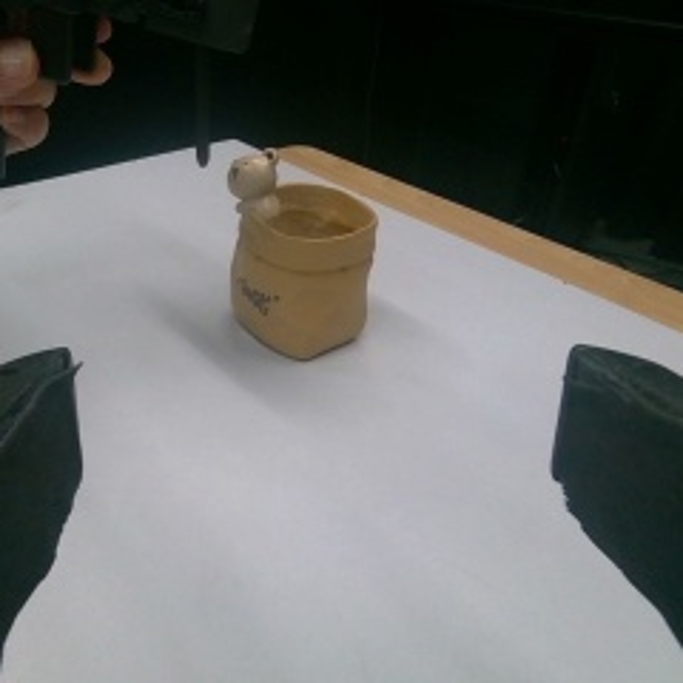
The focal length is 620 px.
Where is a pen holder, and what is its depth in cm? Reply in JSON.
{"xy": [300, 277], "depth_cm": 32.2}
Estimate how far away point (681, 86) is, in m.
1.698
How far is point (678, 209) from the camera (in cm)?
183.0
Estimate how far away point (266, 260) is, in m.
0.329
